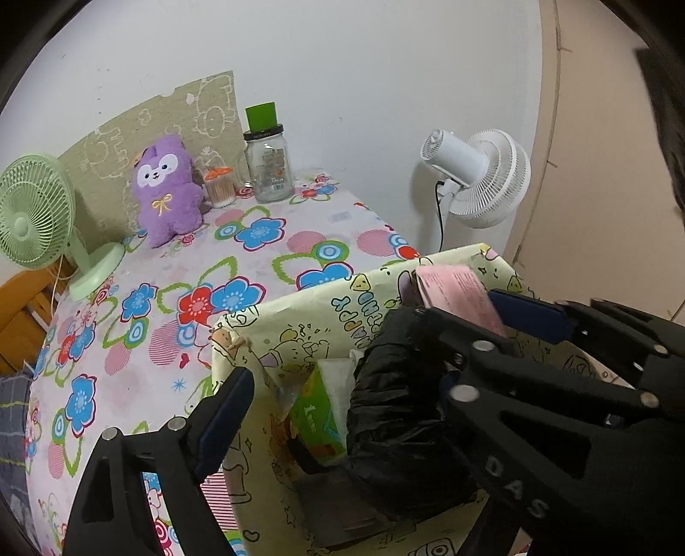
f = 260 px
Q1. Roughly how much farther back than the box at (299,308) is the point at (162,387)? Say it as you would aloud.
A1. six centimetres

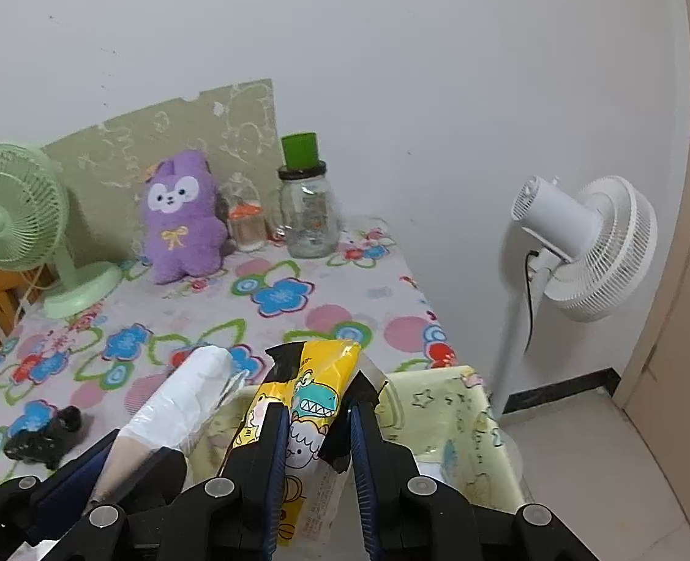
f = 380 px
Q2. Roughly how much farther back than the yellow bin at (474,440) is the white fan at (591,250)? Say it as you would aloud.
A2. thirty-seven centimetres

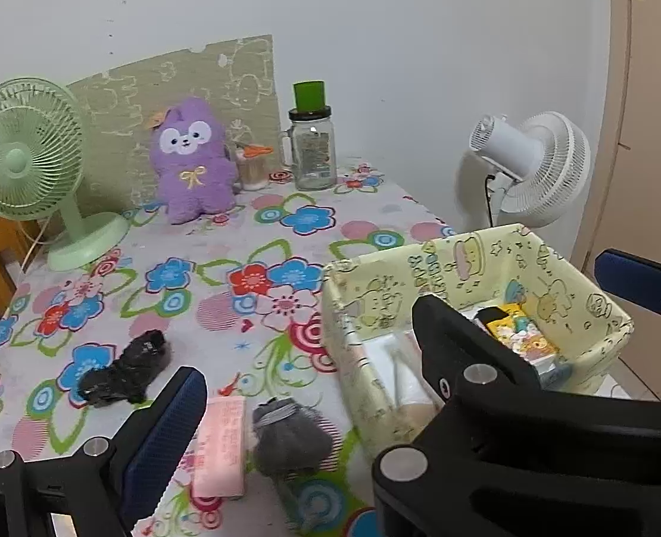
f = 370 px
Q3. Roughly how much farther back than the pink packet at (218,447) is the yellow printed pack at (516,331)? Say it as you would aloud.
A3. four centimetres

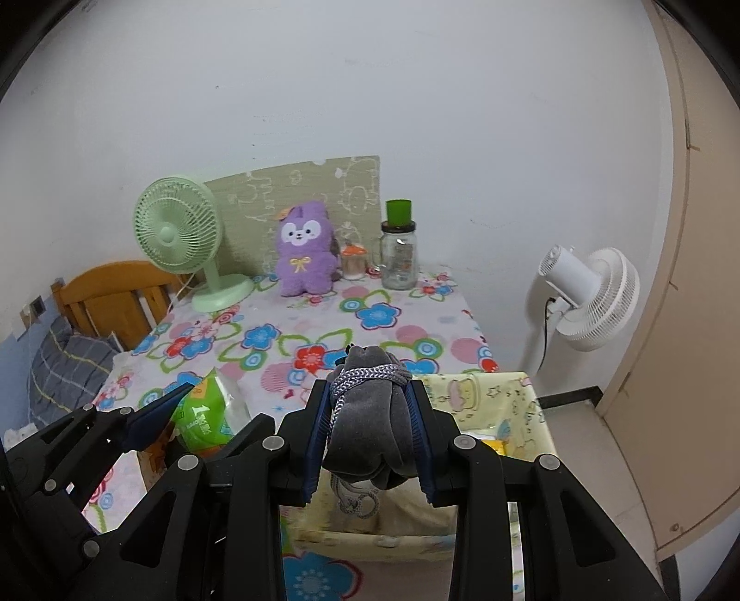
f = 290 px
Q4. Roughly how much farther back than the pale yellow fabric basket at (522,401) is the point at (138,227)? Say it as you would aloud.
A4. twenty-one centimetres

